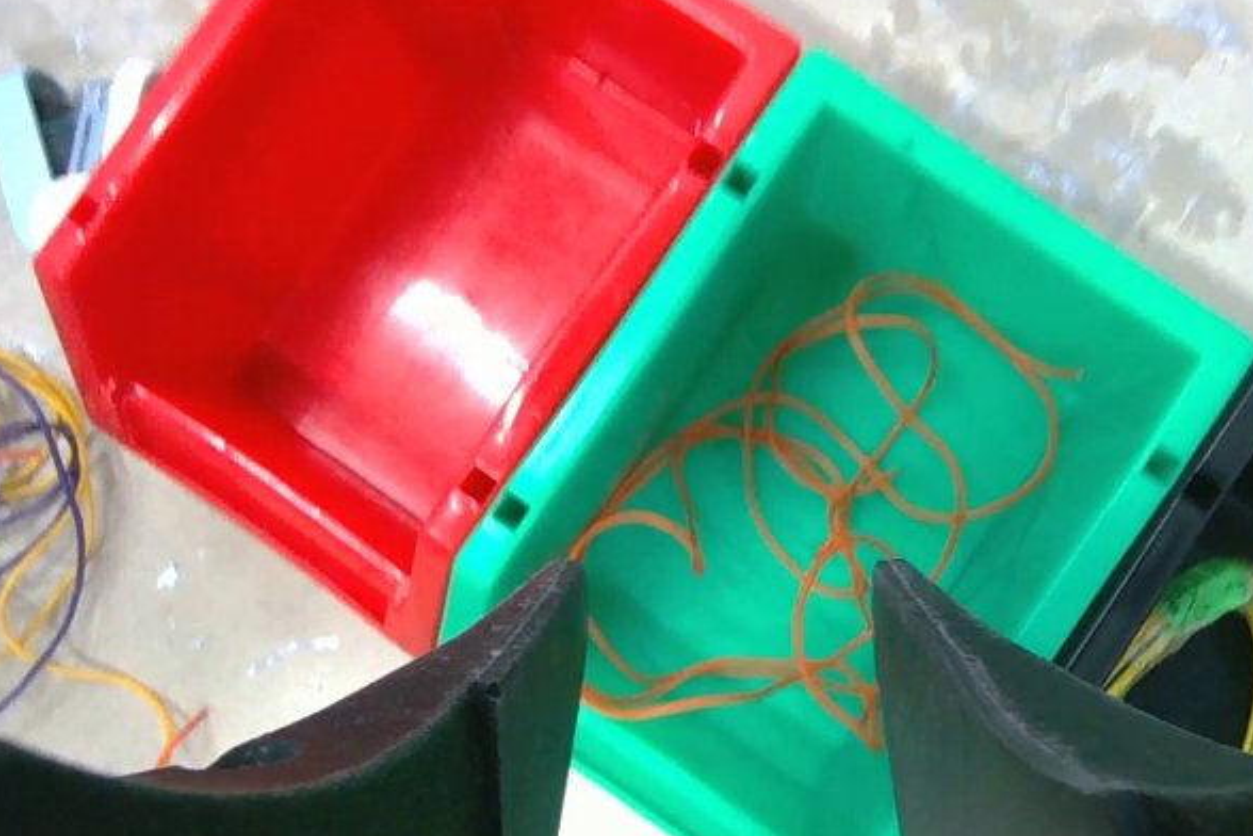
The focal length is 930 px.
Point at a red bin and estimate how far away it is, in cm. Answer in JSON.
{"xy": [346, 263], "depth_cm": 28.7}
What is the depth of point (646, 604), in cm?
27.8
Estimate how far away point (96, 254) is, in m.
0.214
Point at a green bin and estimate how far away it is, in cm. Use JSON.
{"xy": [855, 195], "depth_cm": 23.4}
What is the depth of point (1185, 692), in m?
0.273
